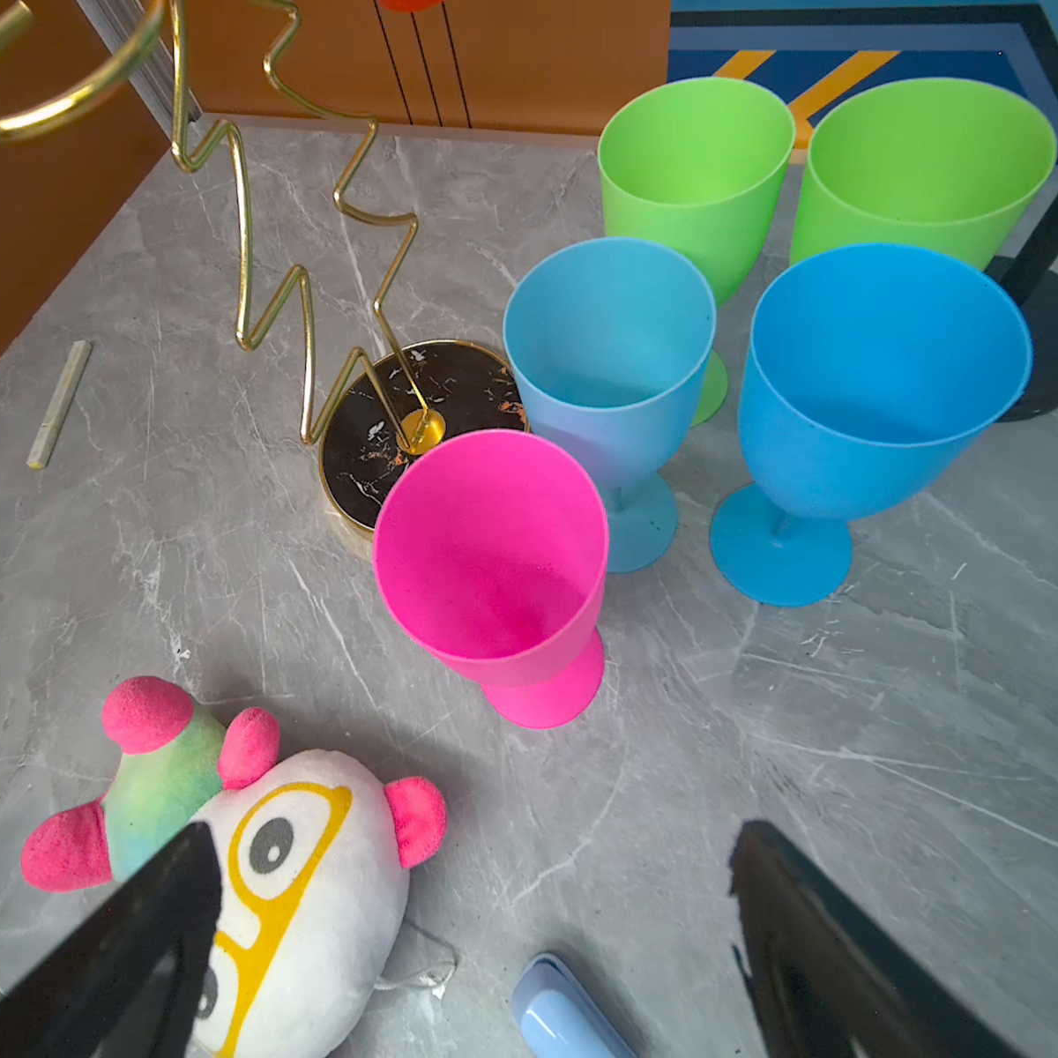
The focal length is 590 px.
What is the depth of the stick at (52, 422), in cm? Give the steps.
Real size ≈ 13.1 cm
Opposite edges: (34, 469), (85, 339)
Apparent size = √((85 − 34)² + (469 − 339)²) = 140 px
Depth = focal length × real size / apparent size = 590 × 13.1 / 140 = 55.2 cm
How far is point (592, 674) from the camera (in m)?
0.328
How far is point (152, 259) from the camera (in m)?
0.619
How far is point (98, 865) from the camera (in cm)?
30.9
